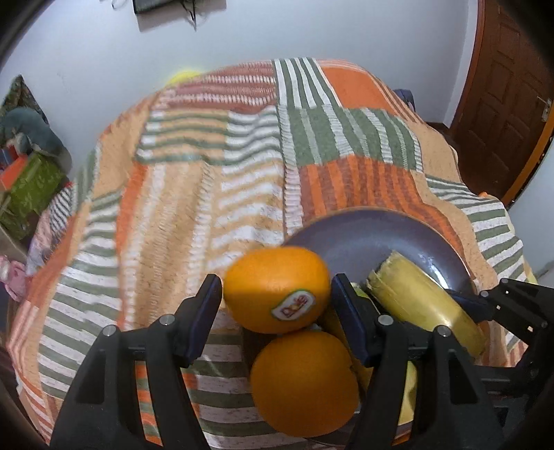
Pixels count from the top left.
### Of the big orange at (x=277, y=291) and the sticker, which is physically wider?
The big orange

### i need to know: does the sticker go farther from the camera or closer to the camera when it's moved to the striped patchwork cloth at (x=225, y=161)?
Farther

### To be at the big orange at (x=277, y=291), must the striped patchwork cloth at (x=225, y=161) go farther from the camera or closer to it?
Closer

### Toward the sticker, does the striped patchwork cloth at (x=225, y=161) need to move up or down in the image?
Down

